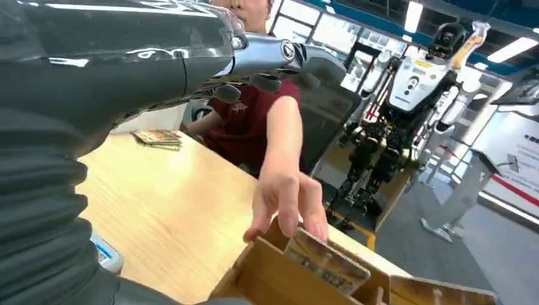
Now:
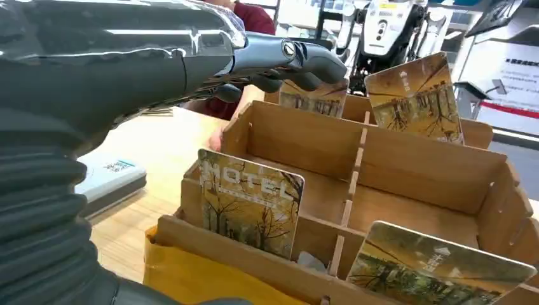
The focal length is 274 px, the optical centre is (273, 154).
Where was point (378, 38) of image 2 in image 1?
[406, 93]
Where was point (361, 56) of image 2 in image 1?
[384, 105]
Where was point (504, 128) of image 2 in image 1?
[508, 203]
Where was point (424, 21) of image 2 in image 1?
[456, 88]
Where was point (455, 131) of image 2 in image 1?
out of view
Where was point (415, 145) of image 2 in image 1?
out of view
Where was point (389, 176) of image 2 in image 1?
out of view
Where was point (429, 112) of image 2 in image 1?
out of view
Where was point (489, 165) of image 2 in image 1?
out of view
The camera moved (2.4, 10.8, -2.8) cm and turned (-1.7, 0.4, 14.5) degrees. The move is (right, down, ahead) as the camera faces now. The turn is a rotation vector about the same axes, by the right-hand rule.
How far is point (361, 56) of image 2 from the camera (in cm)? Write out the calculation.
Match in image 1: (384, 105)
Lens distortion: small
With the camera's turn undone = (384, 105) rotated by (1.7, -0.4, -14.5) degrees = (366, 71)
Parallax in y = 71 - 56 = 15 px
Pixels from centre = 71 - 154 = -83 px
Depth = (focal length * move down - pixels from centre * move ahead) / parallax = (274 * 10.8 - (-83) * (-2.8)) / 15 = (2959.2 - 232.4) / 15 = 2726.8 / 15 = 181.8 cm
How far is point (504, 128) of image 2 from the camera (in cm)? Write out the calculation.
Match in image 1: (508, 203)
Lens distortion: small
With the camera's turn undone = (508, 203) rotated by (1.7, -0.4, -14.5) degrees = (508, 135)
Parallax in y = 135 - 128 = 7 px, too small to triangulate
Depth ~ 372.3 cm
